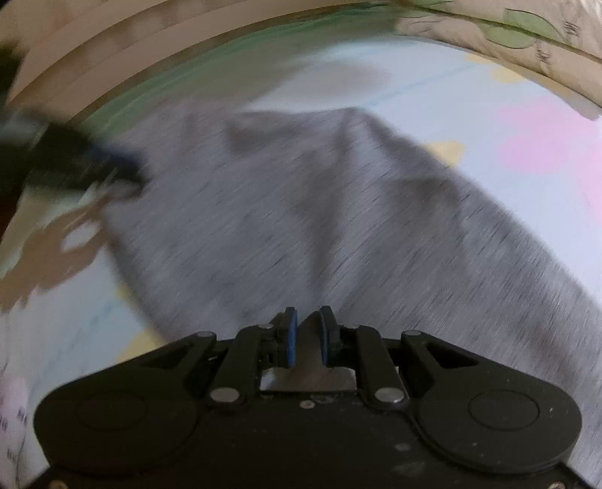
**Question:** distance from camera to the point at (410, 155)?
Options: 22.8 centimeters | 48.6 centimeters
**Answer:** 22.8 centimeters

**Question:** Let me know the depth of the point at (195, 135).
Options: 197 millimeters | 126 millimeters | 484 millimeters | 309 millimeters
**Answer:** 309 millimeters

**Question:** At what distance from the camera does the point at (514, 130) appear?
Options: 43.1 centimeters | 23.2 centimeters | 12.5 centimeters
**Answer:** 23.2 centimeters

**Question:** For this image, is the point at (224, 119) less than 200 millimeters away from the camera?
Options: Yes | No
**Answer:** No

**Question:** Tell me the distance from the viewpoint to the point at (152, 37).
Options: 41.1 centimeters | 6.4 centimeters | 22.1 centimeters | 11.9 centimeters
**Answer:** 41.1 centimeters

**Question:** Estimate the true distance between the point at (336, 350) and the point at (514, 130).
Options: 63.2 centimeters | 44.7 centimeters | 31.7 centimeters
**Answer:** 31.7 centimeters

